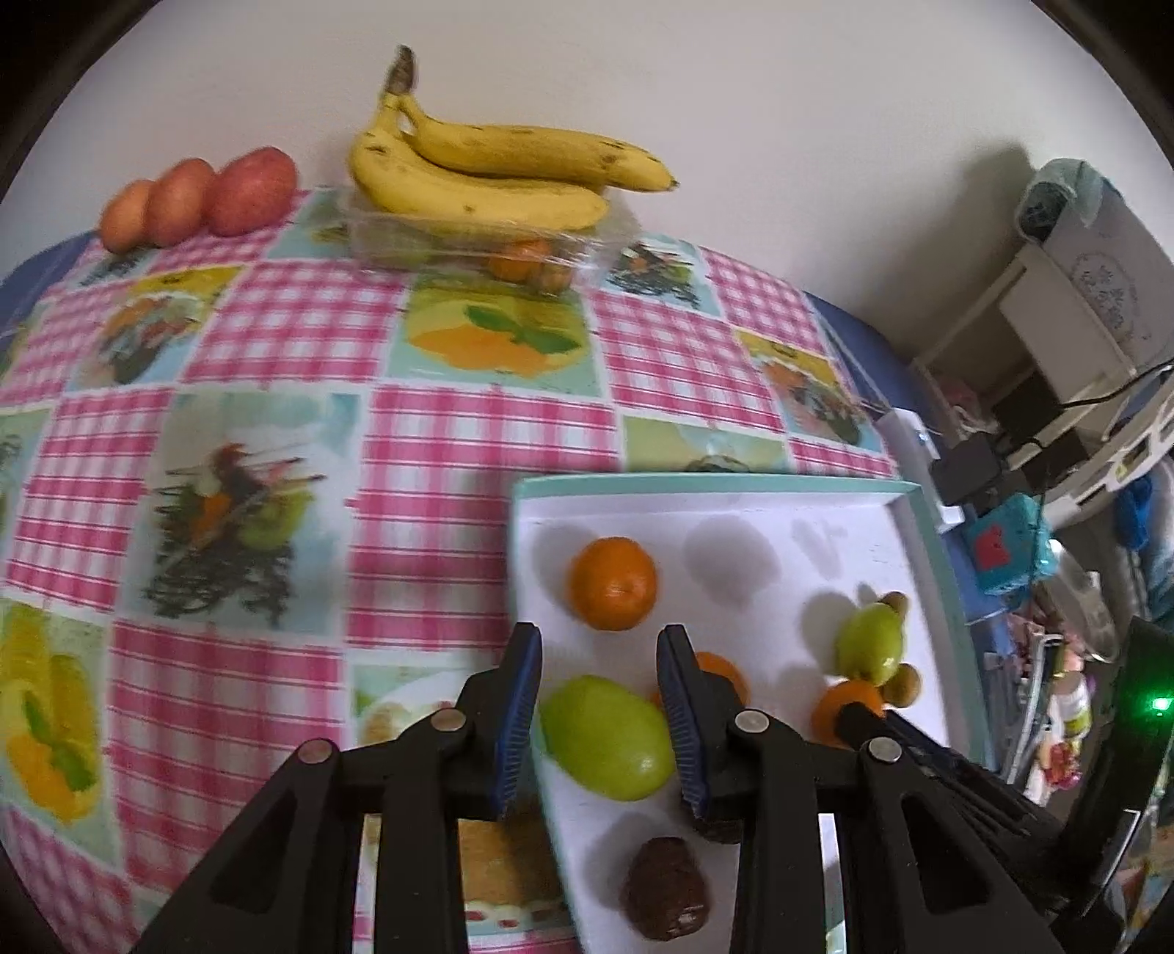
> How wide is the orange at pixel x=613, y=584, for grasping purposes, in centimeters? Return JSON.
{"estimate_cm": 3.5}
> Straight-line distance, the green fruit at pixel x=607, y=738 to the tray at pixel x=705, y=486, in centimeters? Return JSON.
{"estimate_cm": 12.7}
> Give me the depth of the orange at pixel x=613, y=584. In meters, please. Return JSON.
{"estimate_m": 0.166}
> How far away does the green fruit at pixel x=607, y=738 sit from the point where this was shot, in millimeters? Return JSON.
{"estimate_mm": 134}
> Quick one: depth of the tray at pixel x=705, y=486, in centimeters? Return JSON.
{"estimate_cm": 21.2}
